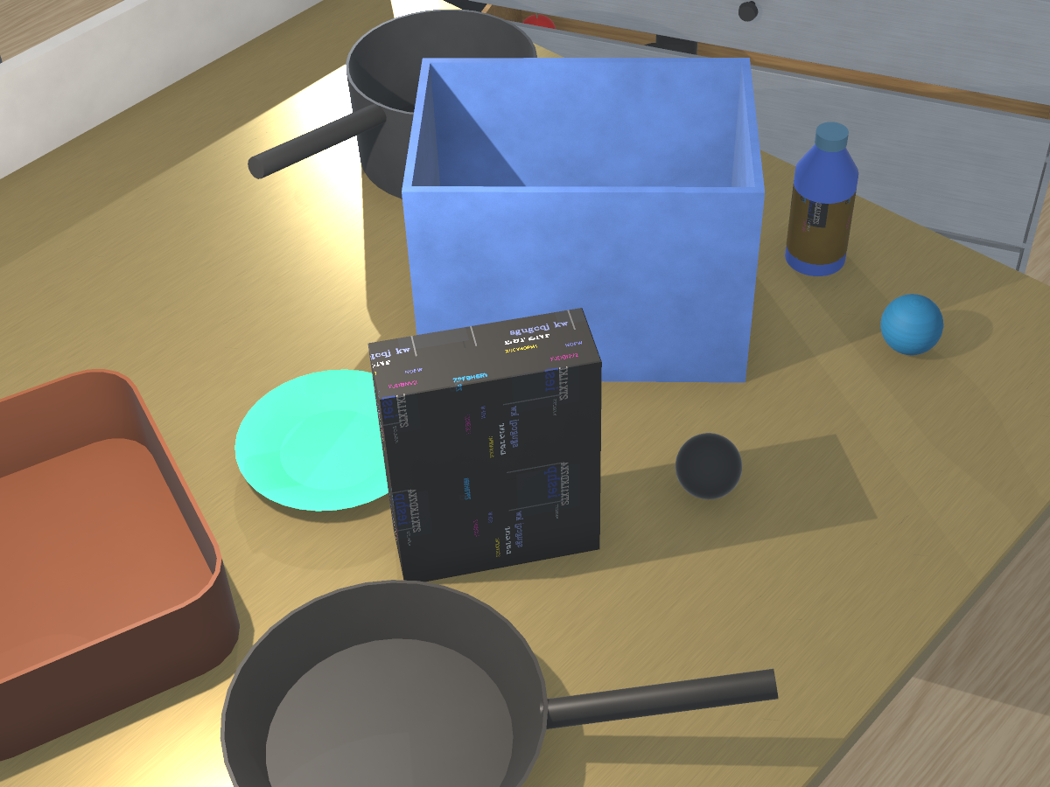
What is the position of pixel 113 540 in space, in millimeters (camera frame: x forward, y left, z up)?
(1304, 349, -125)

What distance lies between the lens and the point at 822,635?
4.000ft

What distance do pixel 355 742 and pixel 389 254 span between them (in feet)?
1.886

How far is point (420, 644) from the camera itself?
1219 mm

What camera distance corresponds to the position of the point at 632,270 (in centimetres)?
133.0

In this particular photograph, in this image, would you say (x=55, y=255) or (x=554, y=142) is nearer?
(x=554, y=142)

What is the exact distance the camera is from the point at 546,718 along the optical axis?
1120 millimetres

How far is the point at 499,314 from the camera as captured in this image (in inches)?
54.04

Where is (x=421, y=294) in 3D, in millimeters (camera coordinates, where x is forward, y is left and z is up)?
(1359, 92, 88)

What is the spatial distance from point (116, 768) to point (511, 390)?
410 mm

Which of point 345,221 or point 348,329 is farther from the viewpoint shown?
point 345,221

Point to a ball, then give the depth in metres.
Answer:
(709, 466), 1.283 metres

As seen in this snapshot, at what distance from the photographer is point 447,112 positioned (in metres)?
1.452

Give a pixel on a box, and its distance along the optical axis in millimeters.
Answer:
(491,443), 1168 millimeters

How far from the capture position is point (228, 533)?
1.310m

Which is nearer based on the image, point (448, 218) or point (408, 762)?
point (408, 762)

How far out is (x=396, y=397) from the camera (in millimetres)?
1112

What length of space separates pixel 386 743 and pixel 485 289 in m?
0.411

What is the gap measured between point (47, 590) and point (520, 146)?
59.5 cm
